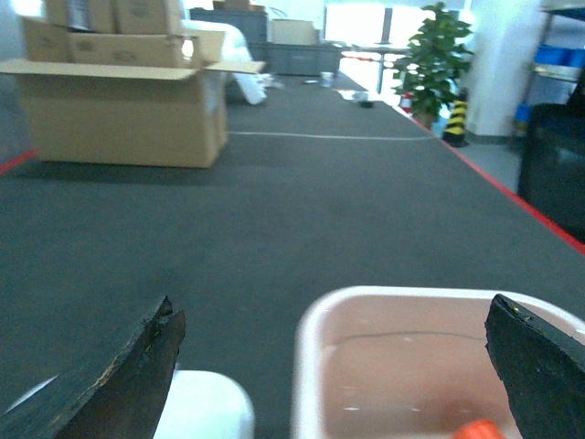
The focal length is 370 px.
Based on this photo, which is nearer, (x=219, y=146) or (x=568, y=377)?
(x=568, y=377)

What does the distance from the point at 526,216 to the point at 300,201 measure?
19.91 inches

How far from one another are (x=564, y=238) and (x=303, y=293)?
1.843 ft

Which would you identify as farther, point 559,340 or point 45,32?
point 45,32

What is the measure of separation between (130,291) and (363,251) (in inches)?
15.39

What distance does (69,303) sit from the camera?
52.4 cm

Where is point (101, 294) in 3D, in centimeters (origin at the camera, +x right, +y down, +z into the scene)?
(-29.3, 9.9, 54.3)

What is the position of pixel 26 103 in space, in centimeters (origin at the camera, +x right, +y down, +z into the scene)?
(-67.2, -30.5, 90.3)

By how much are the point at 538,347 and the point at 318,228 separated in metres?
0.663

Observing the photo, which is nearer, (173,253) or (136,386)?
(136,386)

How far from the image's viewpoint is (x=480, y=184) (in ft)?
3.194

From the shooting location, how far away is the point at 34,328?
47.9 cm

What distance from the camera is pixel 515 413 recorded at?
90 mm

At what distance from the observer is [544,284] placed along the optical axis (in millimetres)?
603

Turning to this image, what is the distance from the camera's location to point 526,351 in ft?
0.279

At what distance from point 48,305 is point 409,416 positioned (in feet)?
1.623

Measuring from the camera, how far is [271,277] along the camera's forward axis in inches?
23.43

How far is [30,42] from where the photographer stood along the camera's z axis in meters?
0.898

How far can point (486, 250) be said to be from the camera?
692 mm

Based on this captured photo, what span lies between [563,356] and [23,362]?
540mm

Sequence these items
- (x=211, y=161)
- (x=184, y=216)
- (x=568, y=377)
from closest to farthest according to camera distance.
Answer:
1. (x=568, y=377)
2. (x=184, y=216)
3. (x=211, y=161)

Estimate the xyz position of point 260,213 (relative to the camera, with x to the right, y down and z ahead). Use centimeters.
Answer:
(-8.5, -3.1, 79.0)

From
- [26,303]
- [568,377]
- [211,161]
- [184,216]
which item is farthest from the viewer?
[211,161]
